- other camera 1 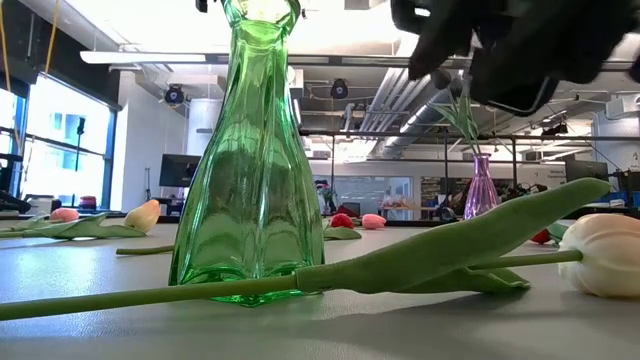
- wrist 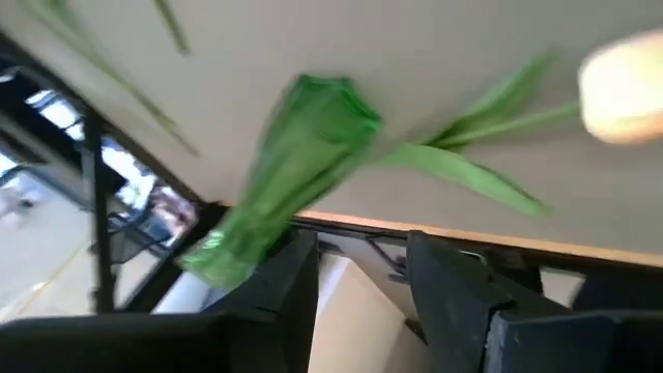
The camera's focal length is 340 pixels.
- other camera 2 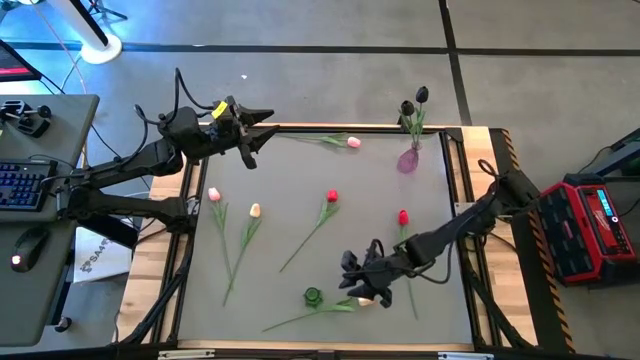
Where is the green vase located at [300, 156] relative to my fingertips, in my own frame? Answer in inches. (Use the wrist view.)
left: 1.3 inches, up: 0.2 inches, forward: 3.6 inches
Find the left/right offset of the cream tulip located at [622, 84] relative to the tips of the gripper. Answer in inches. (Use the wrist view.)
right: 3.1 inches
